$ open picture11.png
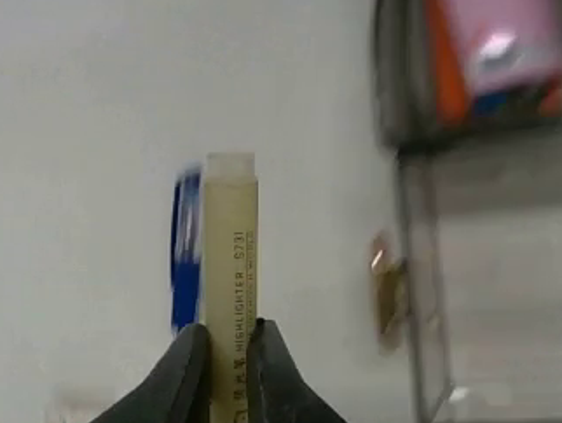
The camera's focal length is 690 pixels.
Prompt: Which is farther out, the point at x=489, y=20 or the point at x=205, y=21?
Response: the point at x=205, y=21

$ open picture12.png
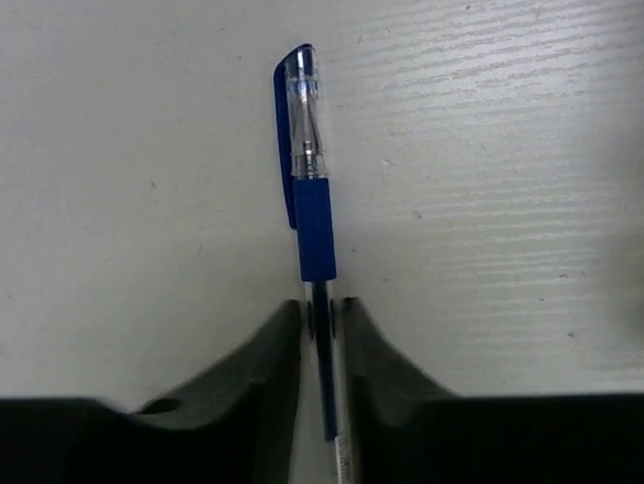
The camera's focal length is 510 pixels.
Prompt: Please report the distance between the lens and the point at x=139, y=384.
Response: 165 mm

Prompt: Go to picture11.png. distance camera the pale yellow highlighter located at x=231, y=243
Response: 138 mm

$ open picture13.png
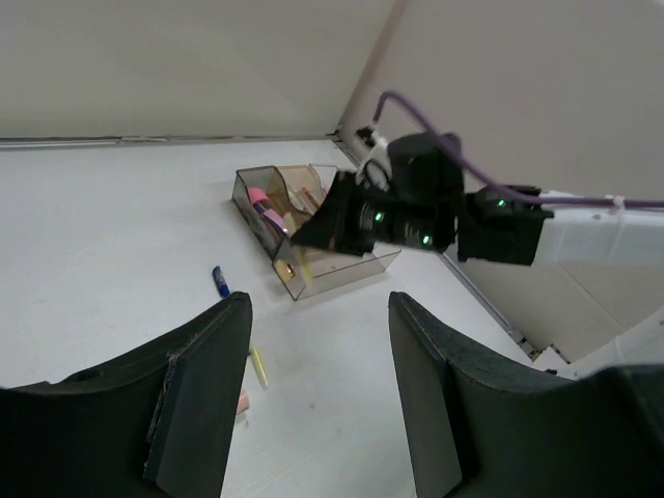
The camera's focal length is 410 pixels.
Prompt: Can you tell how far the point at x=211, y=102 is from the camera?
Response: 776 mm

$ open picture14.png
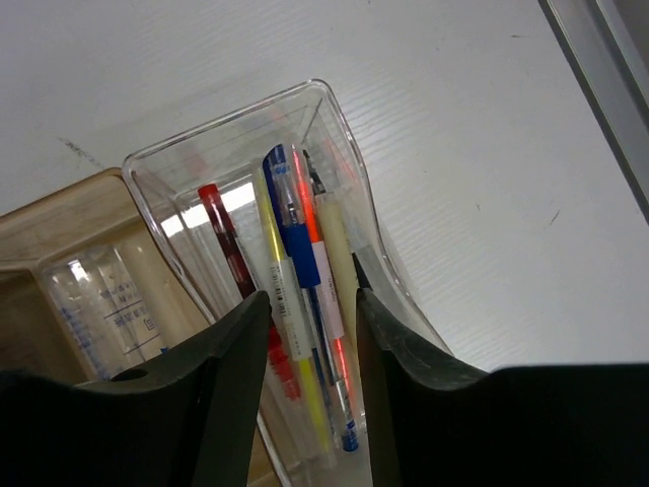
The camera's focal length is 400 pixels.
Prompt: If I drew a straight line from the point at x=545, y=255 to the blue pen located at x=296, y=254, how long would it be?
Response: 144 mm

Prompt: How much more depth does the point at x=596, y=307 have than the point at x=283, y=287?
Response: 41 mm

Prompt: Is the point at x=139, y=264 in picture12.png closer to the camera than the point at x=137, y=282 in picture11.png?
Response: yes

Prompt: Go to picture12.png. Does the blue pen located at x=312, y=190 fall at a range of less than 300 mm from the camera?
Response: yes

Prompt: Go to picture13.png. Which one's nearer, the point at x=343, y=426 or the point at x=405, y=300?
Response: the point at x=405, y=300

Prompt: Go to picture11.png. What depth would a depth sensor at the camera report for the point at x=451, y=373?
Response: 248 mm

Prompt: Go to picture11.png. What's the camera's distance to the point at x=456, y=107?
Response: 205 mm

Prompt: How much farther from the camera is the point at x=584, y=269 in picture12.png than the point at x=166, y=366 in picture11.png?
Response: 24 mm

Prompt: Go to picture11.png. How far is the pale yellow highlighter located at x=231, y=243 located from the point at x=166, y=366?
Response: 32 mm

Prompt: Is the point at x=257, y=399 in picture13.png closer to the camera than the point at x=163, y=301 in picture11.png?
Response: no

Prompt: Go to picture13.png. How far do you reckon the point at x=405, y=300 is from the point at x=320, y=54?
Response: 849 mm

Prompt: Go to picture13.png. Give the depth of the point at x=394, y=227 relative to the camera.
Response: 438 mm

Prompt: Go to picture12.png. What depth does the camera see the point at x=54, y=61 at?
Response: 157 mm

